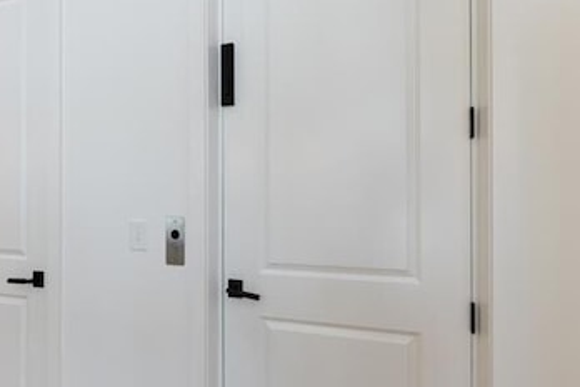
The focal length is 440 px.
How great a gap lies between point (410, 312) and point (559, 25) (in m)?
0.96

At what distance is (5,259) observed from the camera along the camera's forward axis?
198 cm

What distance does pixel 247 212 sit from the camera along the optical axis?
1.74m

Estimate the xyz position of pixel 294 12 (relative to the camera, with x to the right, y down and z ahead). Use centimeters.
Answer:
(0, -68, 171)

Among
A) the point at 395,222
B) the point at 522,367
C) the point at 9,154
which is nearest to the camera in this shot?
the point at 522,367

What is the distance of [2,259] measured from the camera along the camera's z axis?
198 centimetres

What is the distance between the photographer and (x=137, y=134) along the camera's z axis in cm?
177

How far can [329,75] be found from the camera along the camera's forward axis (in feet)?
5.45

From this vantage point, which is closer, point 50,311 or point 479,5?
point 479,5

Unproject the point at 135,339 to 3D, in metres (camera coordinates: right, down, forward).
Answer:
(-0.64, 0.60, 1.74)

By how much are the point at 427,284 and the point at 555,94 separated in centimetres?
68

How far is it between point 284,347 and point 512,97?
113cm

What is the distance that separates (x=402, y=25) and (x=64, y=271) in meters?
1.67

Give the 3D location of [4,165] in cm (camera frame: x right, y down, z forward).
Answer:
(-138, -13, 199)

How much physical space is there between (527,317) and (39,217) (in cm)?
193

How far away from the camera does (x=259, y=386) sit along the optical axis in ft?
5.61

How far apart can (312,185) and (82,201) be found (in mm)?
997

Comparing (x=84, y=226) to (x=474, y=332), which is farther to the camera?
(x=84, y=226)

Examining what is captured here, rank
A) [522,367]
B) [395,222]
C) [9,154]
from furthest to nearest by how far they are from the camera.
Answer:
[9,154] → [395,222] → [522,367]

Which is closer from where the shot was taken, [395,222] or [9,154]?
[395,222]

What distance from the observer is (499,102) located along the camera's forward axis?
1372 mm

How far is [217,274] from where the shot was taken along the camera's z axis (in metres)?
1.75

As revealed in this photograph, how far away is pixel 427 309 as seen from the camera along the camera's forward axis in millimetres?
1553
